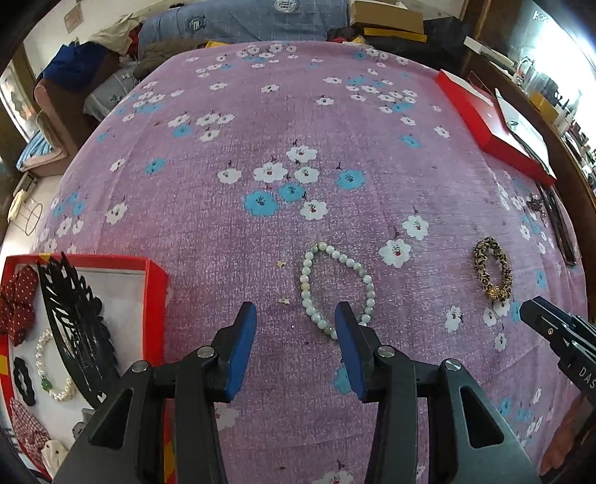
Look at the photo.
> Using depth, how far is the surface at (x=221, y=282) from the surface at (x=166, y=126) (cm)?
Best guess: 21.0 cm.
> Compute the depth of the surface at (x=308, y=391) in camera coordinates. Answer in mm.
122 mm.
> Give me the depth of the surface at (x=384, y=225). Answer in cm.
It's about 17.0 cm away.
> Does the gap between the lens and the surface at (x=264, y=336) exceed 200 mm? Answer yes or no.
no
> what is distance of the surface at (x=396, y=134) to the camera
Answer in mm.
Close to 219 mm.
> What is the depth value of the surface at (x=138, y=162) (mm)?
Close to 189 mm.
